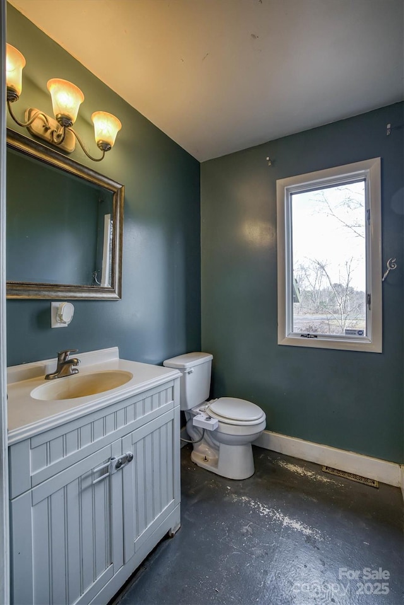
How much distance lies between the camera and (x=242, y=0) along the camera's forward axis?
112 cm

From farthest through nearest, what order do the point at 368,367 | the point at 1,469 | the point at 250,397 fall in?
the point at 250,397, the point at 368,367, the point at 1,469

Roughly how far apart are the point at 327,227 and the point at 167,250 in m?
1.20

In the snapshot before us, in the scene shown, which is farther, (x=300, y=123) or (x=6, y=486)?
(x=300, y=123)

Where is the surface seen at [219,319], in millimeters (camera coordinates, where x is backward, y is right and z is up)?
(-2332, 159, -148)

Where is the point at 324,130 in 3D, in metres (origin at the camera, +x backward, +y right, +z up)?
(-1.90, 0.89, 1.25)

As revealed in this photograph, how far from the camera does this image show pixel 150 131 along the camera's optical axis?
187cm

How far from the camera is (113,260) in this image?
5.16 feet

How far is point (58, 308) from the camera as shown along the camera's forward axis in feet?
4.16

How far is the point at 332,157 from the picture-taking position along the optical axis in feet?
6.15

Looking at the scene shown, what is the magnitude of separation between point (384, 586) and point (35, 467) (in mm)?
1466

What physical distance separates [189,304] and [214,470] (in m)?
1.25

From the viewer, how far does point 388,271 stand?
5.51ft

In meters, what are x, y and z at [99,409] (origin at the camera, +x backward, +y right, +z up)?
(-0.94, -0.36, -0.38)

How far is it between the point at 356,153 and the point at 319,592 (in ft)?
7.83

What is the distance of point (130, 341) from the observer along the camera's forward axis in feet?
5.59

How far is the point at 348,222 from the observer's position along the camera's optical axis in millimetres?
1866

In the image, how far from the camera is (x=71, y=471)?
85 centimetres

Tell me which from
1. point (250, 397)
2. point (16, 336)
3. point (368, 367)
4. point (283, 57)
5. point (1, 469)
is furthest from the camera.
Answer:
point (250, 397)

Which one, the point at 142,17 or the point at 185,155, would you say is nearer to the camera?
the point at 142,17

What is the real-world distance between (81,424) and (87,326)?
661 mm

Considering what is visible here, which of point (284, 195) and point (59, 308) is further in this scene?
point (284, 195)

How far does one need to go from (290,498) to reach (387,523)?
492 millimetres
